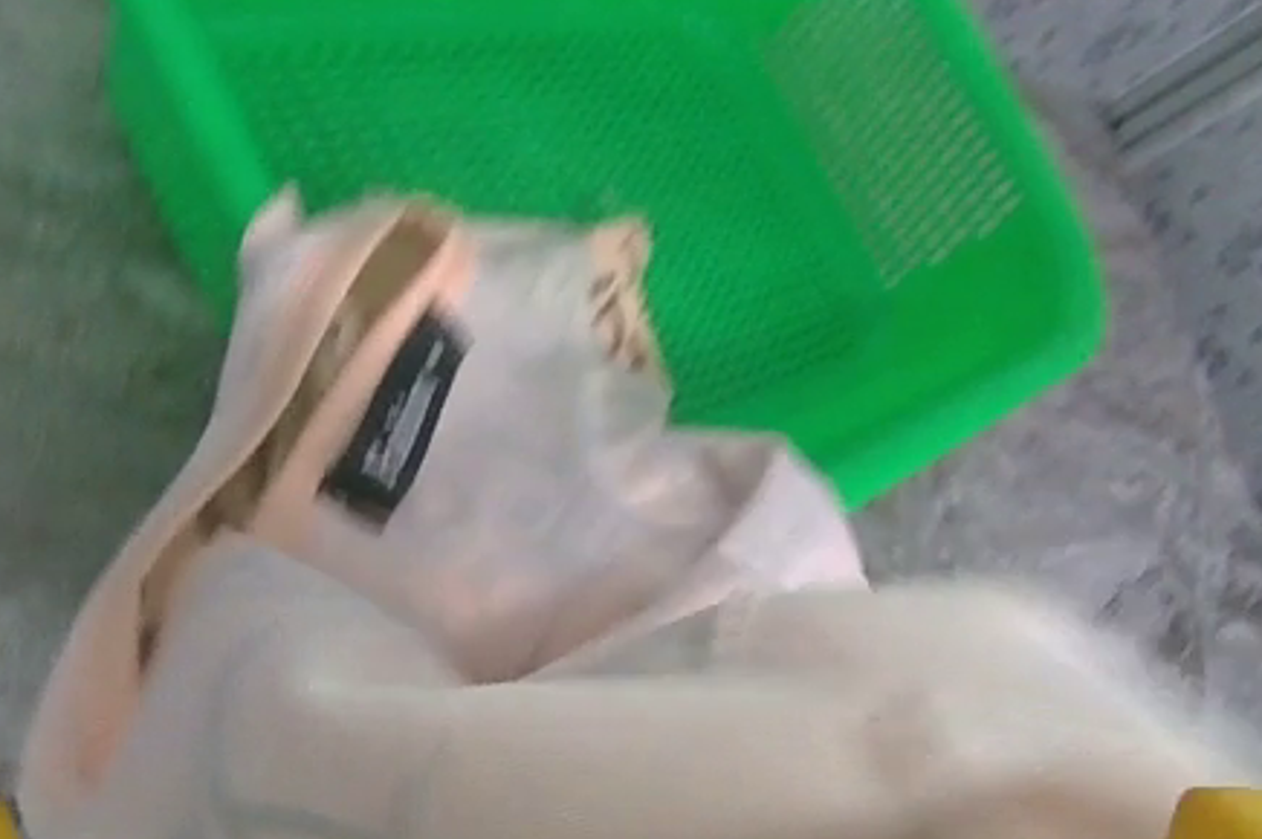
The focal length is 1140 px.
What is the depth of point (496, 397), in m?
0.253
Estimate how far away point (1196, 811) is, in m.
0.088
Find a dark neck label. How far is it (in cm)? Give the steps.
Pixel: (397, 409)
Edge pixels: (372, 397), (435, 433)
Apparent size = √((435 − 372)² + (433 − 397)²) = 73 px
Physical size ≈ 1.5 cm
Depth = focal length × physical size ÷ apparent size = 1140 × 1.5 ÷ 73 = 23.4 cm
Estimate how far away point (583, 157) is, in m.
0.451
